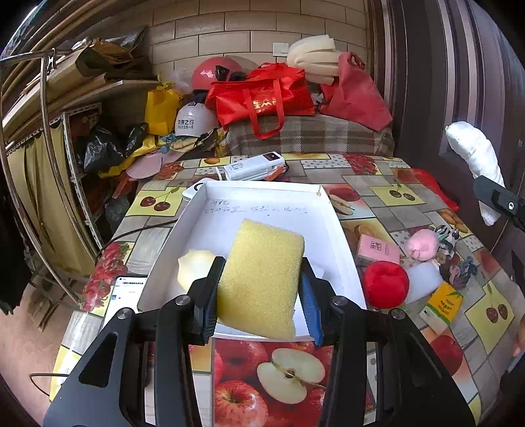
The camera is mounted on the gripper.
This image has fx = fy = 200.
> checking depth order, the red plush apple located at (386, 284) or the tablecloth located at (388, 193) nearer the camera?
the red plush apple
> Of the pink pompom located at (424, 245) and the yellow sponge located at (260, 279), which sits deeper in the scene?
the pink pompom
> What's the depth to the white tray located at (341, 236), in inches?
10.9 inches
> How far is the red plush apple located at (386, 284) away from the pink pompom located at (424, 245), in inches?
5.5 inches
